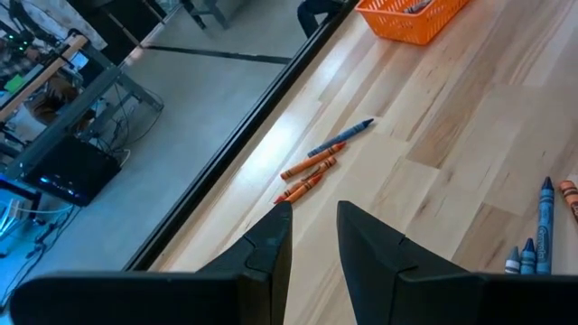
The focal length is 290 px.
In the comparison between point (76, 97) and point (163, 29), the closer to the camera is point (76, 97).
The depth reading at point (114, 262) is one hundred ninety-five centimetres.
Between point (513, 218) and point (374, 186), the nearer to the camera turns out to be point (513, 218).
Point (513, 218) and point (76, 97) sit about three hundred fifty-five centimetres from each other.
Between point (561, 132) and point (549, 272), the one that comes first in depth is point (549, 272).
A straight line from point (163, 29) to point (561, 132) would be five hundred forty-three centimetres long.
